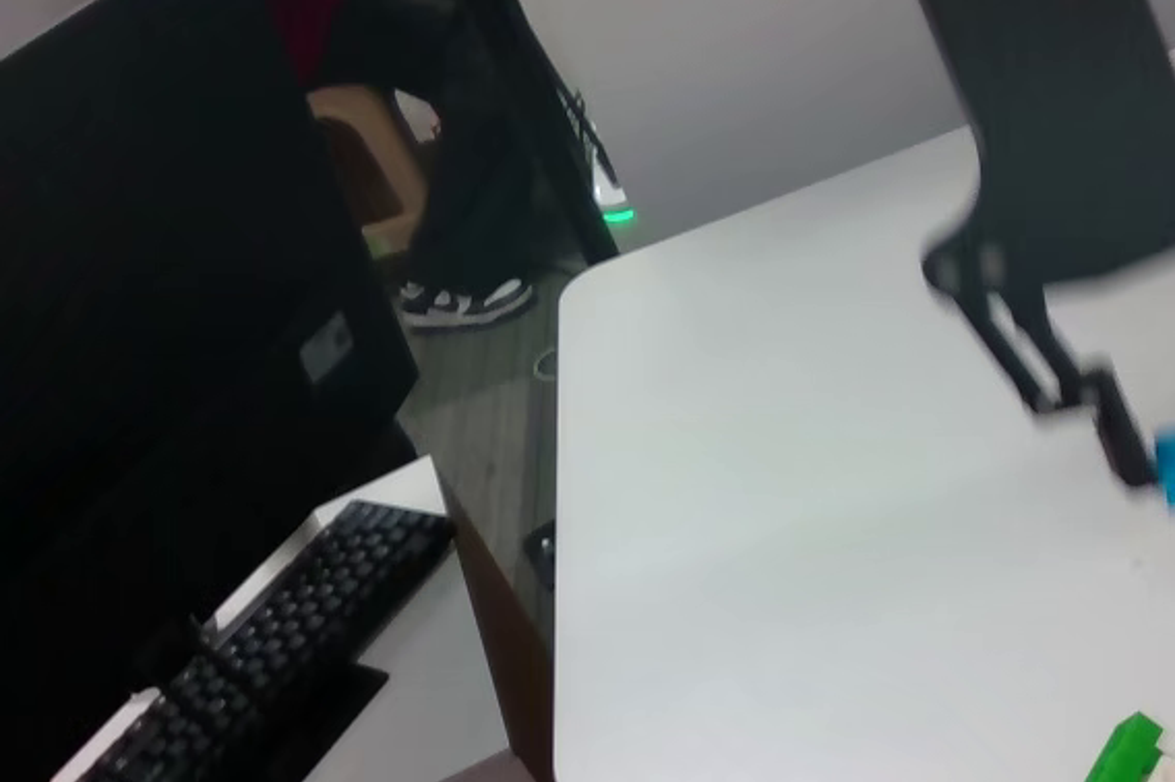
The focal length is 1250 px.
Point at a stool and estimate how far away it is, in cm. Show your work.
Pixel: (375, 162)
Edges: (345, 88), (408, 246)
Apparent span = √((408 − 345)² + (246 − 88)²) = 170 px
Real span ≈ 31.7 cm
Depth = focal length × real span / apparent span = 1250 × 31.7 / 170 = 233.1 cm
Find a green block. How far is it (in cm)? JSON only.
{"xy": [1120, 774], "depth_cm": 38.0}
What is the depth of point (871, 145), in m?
0.823
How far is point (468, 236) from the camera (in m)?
2.380
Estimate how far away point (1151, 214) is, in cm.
36.3
